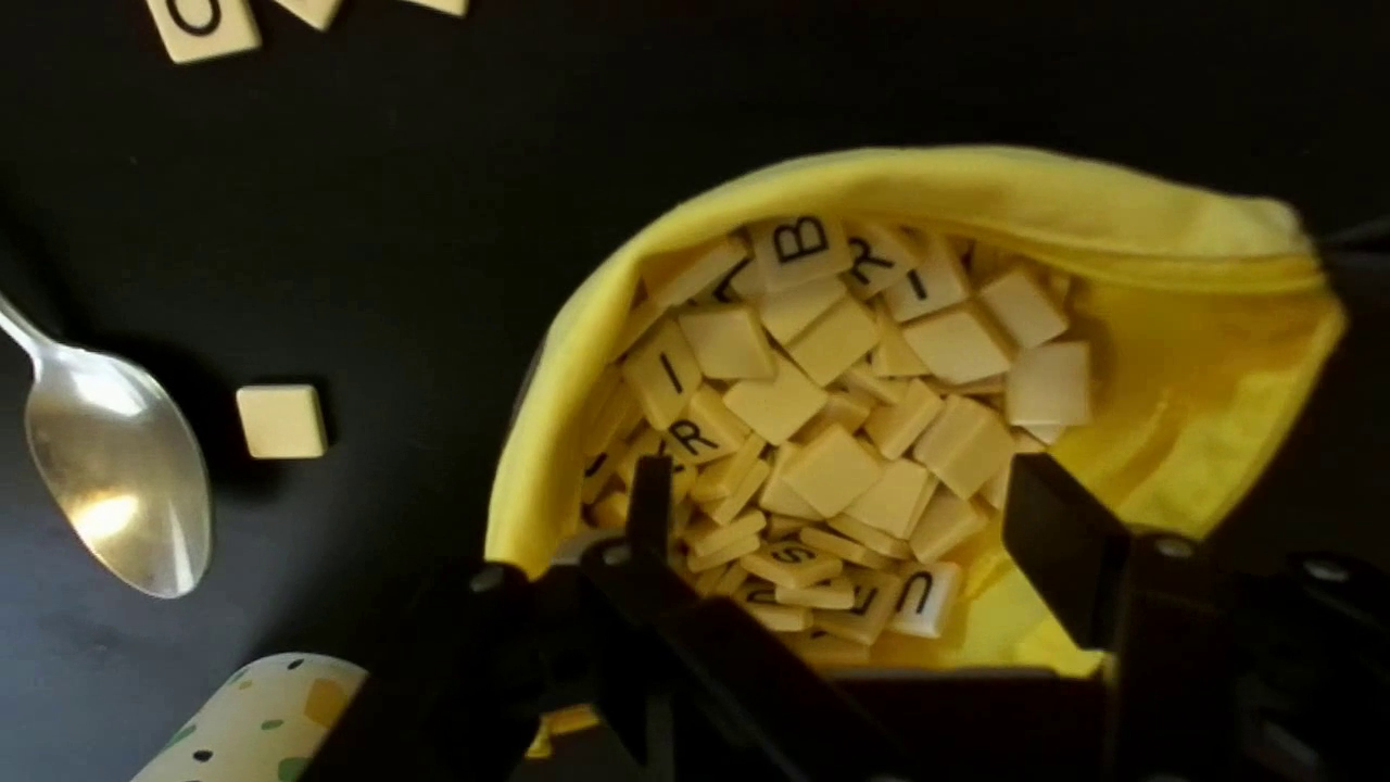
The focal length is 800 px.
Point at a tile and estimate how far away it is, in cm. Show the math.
Pixel: (958, 340)
Edge pixels: (922, 360), (1002, 331)
Span in the image = √((1002 − 922)² + (360 − 331)²) = 85 px
Physical span ≈ 1.8 cm
Distance from the camera = focal length × physical span / span in the image = 800 × 1.8 / 85 = 16.9 cm
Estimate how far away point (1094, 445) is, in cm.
16.8
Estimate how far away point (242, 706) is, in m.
0.21
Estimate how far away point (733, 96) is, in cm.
17.7
